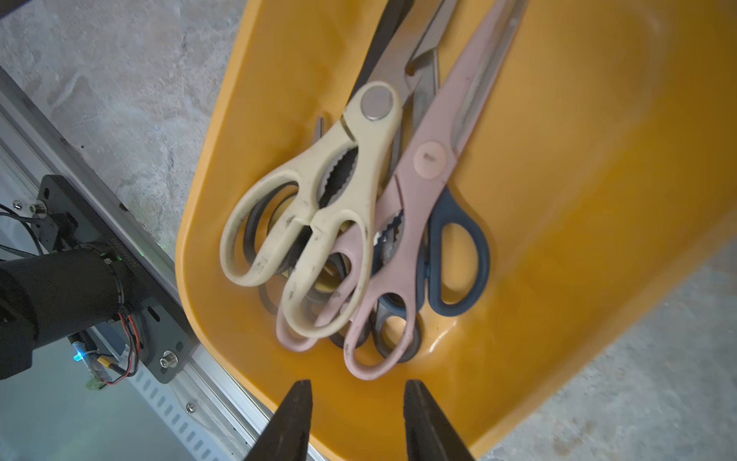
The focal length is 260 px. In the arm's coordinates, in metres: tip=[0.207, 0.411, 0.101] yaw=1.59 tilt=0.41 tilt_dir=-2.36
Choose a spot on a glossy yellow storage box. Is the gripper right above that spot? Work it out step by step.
Glossy yellow storage box: at (592, 152)
Spot straight below the gripper: (392, 312)
Error right in the image ≈ 0.095 m
Error up in the image ≈ 0.083 m
Image right, in the arm's axes = (cos(yaw), sin(yaw)) = (cos(1.59), sin(1.59)) = (-0.019, 1.000)
Image up, in the arm's axes = (-sin(yaw), cos(yaw)) = (-1.000, -0.019)
Move = error right × image right + error up × image up = 0.095 × (-0.019, 1.000) + 0.083 × (-1.000, -0.019) = (-0.085, 0.093) m
Target = tip + move = (0.207, 0.411) + (-0.085, 0.093) = (0.122, 0.504) m
Distance to move = √((-0.085)² + 0.093²) = 0.126 m
Lined up (within 0.02 m)? 0.126 ≥ 0.02, so no
